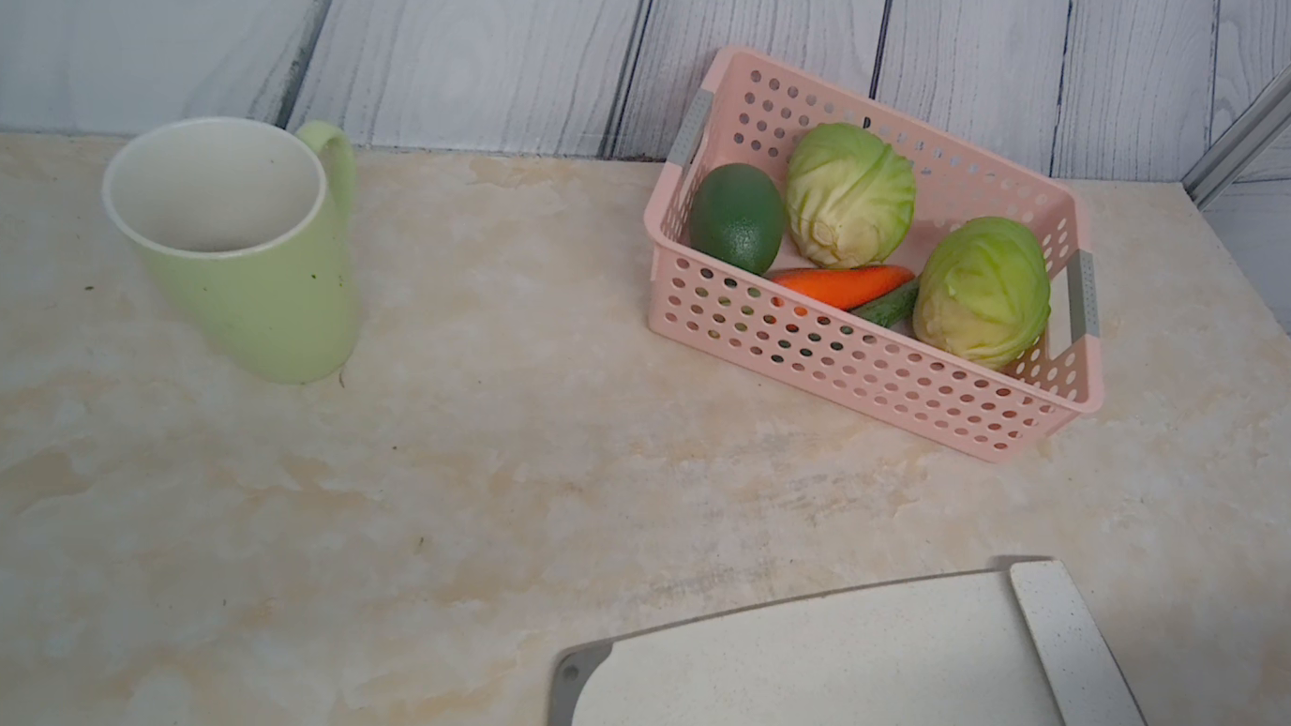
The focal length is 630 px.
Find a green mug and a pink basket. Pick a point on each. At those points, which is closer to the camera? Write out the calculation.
Green mug: at (227, 197), depth ≈ 30.0 cm
Pink basket: at (977, 408), depth ≈ 39.1 cm
Comparison: 30.0 < 39.1
Closer: green mug
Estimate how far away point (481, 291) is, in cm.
39.6
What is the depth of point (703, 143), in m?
0.436
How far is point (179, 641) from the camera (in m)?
0.275
